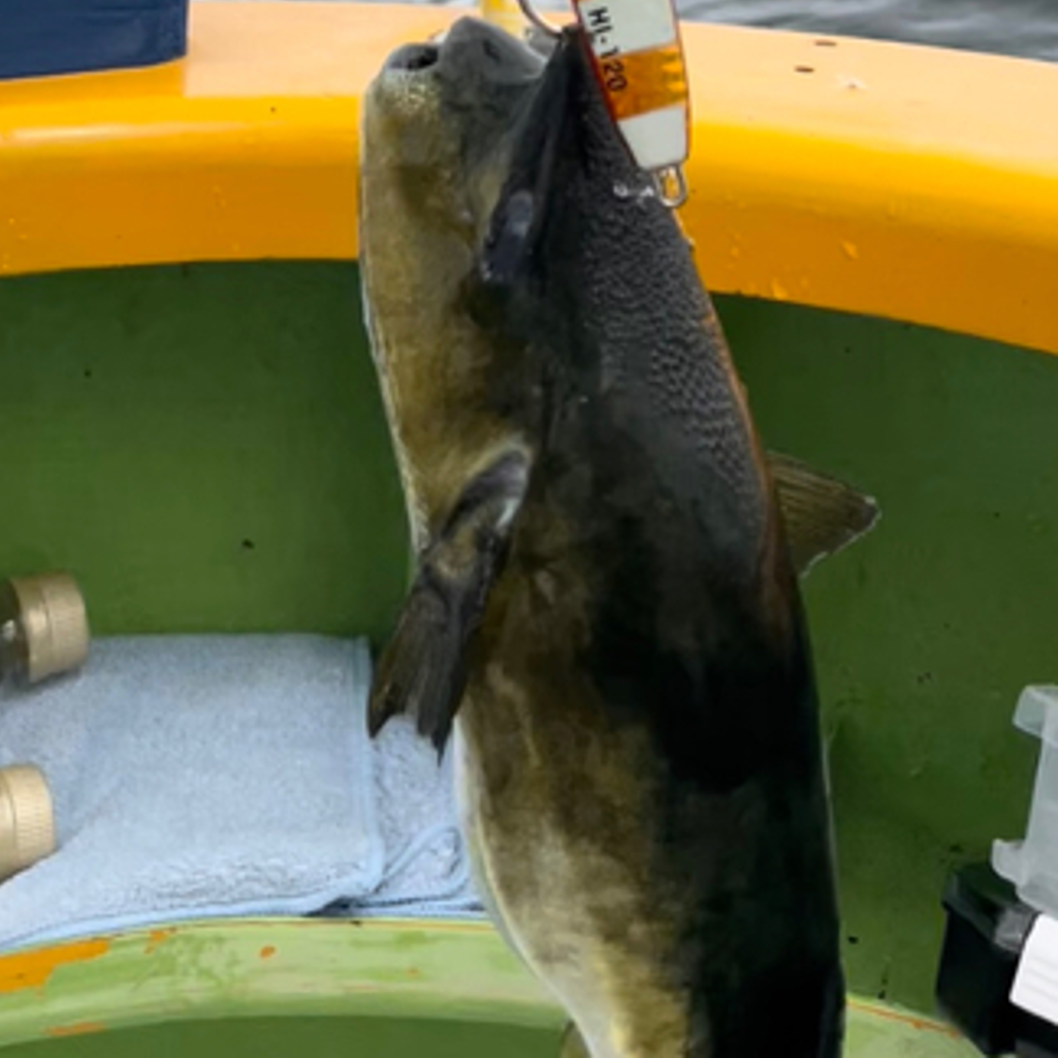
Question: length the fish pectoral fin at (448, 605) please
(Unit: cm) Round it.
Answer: The object referred to as the fish pectoral fin at (448, 605) is roughly 5 cm long.

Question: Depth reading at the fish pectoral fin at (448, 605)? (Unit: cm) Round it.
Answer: Measured from the camera, the fish pectoral fin at (448, 605) is 51 cm away.

